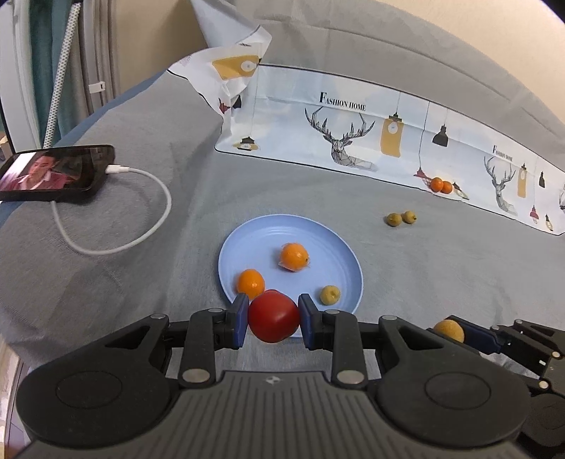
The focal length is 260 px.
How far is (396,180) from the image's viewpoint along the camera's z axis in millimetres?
587

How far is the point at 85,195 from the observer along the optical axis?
0.183m

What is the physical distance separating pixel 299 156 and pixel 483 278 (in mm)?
491

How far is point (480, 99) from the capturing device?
53.2 cm

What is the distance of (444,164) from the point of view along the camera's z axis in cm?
65.5

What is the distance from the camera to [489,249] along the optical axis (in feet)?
1.571

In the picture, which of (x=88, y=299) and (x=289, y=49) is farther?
(x=289, y=49)

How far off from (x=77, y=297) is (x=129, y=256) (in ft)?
0.242

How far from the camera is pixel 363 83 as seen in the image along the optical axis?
566mm

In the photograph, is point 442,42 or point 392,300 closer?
point 392,300

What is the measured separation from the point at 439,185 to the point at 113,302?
70.3cm

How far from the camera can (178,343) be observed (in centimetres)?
9.2

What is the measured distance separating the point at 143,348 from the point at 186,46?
2.925 feet

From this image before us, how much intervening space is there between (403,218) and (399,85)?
37.1 cm

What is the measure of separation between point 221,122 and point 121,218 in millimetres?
328

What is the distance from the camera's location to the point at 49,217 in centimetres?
16.3

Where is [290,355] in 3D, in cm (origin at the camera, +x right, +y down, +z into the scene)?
(1.6, 13.7, 28.0)

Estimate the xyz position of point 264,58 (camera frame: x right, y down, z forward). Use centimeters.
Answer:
(-2.8, -43.3, 53.4)

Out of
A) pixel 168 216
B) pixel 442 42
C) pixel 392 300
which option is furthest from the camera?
pixel 442 42

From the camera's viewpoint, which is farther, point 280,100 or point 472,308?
point 280,100

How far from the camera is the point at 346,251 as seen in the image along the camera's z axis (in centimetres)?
37.8

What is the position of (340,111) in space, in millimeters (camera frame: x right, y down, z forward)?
(169, -323, 612)

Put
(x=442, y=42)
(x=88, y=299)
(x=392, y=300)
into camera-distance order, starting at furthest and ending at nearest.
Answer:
(x=442, y=42) > (x=392, y=300) > (x=88, y=299)
